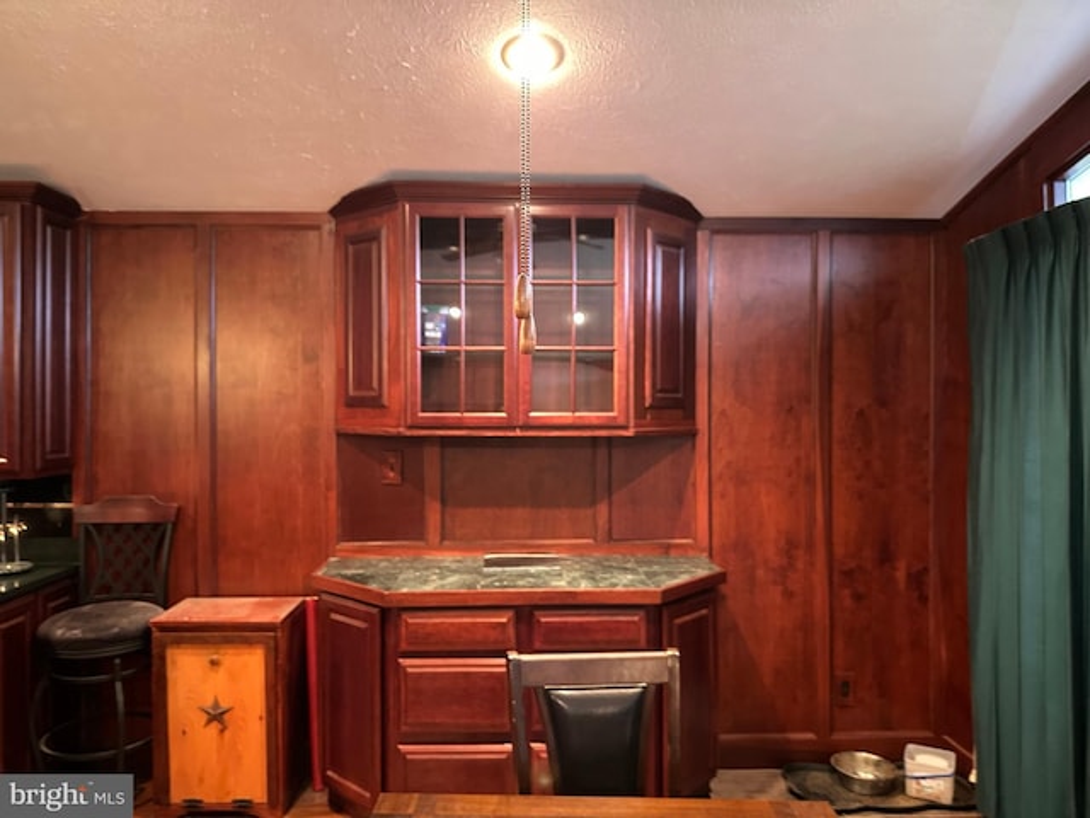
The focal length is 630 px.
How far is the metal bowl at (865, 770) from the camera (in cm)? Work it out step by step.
Opposite edges: (830, 767), (900, 774)
Real span ~ 28.3 cm
Span in pixels = sqrt((900 - 830)**2 + (774 - 767)**2) = 70 px
Depth = focal length * real span / span in pixels = 630 * 28.3 / 70 = 254.7 cm
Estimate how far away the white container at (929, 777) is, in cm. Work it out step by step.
Opposite edges: (929, 746), (929, 801)
Real span ~ 21.6 cm
Span in pixels = 801 - 746 = 55 px
Depth = focal length * real span / span in pixels = 630 * 21.6 / 55 = 247.4 cm
